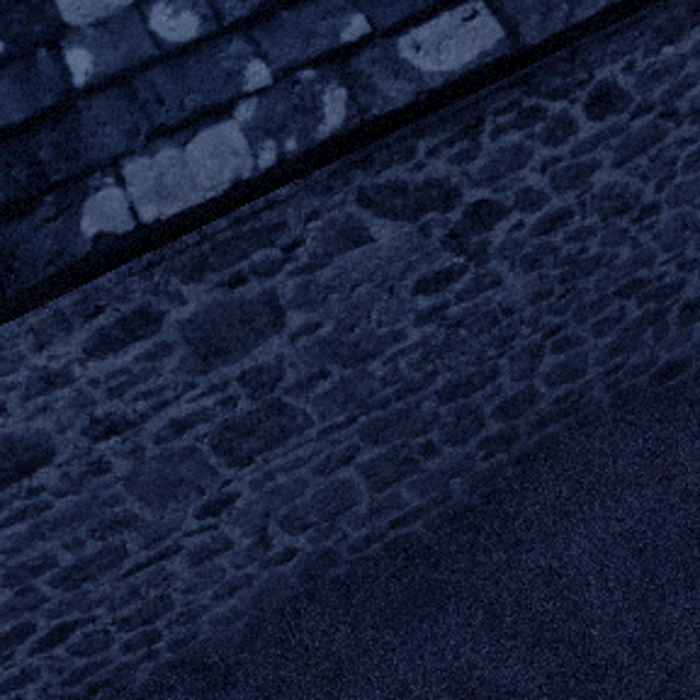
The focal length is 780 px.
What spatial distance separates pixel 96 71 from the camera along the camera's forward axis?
340cm

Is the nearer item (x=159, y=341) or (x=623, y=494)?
(x=159, y=341)

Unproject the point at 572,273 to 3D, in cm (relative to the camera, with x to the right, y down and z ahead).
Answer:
(122, -43, 409)

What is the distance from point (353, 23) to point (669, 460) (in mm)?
2983

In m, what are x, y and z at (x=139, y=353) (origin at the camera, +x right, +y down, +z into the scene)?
(-0.94, -0.01, 3.80)

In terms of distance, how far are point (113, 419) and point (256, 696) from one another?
181cm

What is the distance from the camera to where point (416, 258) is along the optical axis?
151 inches

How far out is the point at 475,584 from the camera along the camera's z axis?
4612 mm

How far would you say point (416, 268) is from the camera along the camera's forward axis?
3867 millimetres

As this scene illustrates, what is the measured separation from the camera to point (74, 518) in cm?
424

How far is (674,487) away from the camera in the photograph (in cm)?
424

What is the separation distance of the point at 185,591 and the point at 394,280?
2.16 metres

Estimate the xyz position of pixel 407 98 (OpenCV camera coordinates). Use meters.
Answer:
(0.25, -1.07, 3.17)

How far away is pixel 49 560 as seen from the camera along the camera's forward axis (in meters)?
4.35

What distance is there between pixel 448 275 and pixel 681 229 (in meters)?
1.39

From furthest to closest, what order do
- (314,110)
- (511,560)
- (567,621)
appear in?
(511,560)
(567,621)
(314,110)

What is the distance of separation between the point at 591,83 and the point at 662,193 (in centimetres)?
80

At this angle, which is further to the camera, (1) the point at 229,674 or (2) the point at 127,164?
(1) the point at 229,674

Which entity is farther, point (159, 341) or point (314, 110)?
point (159, 341)

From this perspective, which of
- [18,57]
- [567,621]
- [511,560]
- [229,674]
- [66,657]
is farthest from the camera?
[229,674]

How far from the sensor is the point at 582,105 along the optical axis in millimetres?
3556

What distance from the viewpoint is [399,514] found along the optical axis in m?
4.77

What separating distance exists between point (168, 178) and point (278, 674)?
2.85 meters
